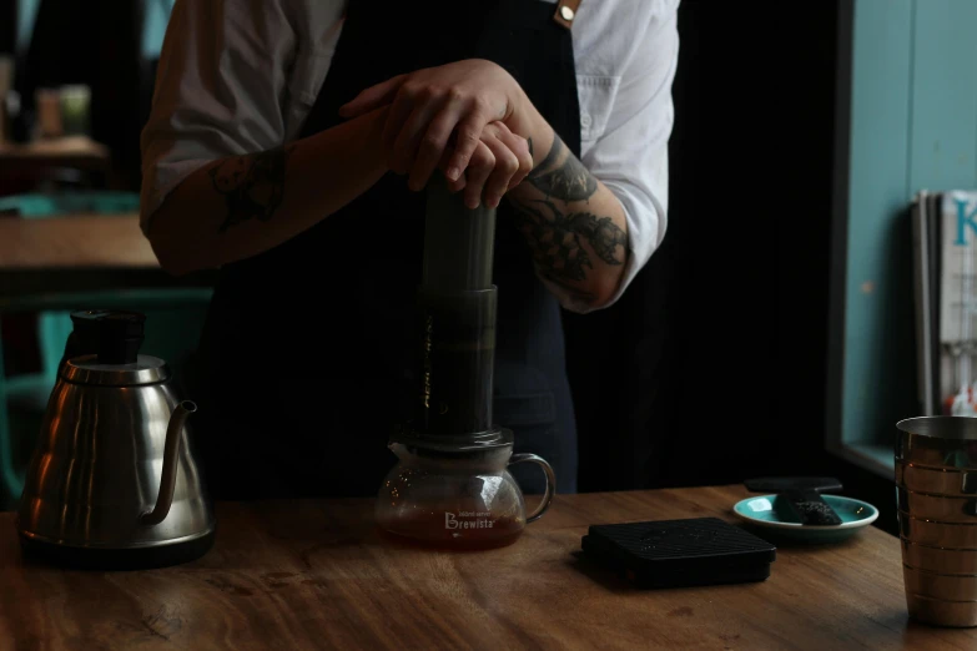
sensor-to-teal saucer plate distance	5.2 ft
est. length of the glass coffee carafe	0.5 ft
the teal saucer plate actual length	0.4 ft
